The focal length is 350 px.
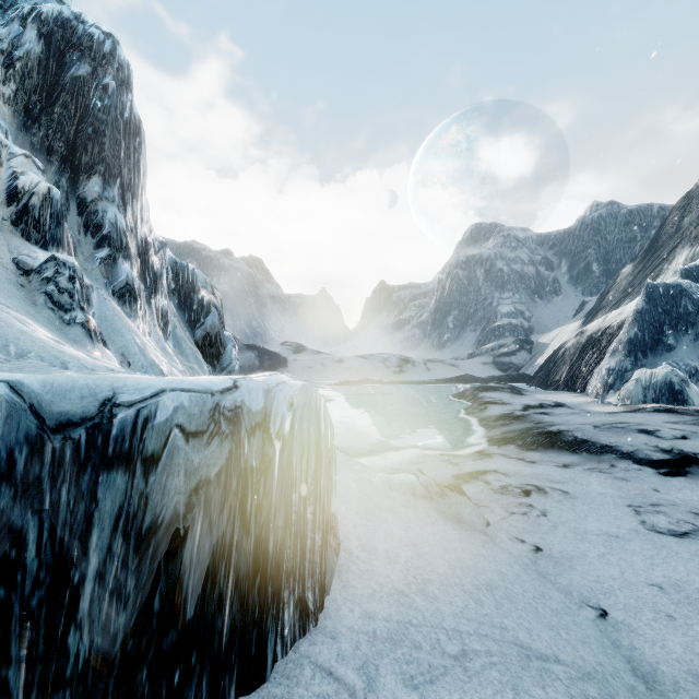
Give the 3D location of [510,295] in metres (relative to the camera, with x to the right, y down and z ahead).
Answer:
(28.88, -9.69, 62.66)

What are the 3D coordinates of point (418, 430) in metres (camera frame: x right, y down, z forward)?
(3.09, 3.62, 15.55)

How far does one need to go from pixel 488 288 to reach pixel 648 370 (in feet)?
162

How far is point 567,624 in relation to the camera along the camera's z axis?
3416 mm

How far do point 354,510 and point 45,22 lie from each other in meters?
9.64

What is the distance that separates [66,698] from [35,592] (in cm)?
36

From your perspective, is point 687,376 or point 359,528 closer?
point 359,528

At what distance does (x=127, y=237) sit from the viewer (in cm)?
627

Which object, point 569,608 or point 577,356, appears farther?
point 577,356

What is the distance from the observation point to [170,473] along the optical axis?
132 cm

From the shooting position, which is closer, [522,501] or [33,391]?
[33,391]

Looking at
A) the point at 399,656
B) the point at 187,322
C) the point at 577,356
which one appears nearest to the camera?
the point at 399,656

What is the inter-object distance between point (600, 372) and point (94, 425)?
26570mm

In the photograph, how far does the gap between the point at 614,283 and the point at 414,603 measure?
4892 cm

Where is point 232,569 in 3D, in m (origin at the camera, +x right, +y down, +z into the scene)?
(-0.49, 0.92, 1.46)

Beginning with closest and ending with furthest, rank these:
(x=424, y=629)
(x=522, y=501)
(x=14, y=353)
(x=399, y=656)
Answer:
(x=399, y=656)
(x=14, y=353)
(x=424, y=629)
(x=522, y=501)

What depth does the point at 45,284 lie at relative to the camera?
3684mm

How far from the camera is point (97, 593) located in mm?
1133

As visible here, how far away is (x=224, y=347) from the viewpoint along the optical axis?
30.2 feet

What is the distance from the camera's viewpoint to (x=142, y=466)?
127 cm

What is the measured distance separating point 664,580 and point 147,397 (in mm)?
6274

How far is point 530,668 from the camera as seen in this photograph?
2.59m

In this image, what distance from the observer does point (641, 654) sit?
321cm
